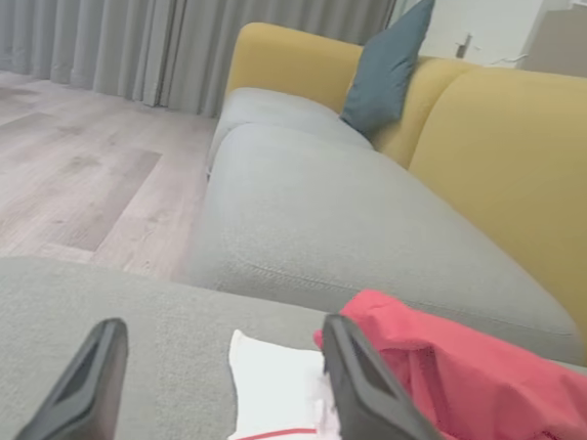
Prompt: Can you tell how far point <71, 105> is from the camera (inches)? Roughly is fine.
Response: Point <71, 105> sits about 114 in away.

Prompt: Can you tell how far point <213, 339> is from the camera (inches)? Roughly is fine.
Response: Point <213, 339> sits about 15 in away.

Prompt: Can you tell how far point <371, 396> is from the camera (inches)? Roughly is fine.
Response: Point <371, 396> sits about 3 in away.

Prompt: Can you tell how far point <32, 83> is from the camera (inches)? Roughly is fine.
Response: Point <32, 83> sits about 129 in away.

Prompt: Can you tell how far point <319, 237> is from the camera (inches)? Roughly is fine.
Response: Point <319, 237> sits about 29 in away.

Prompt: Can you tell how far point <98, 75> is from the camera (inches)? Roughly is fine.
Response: Point <98, 75> sits about 140 in away.

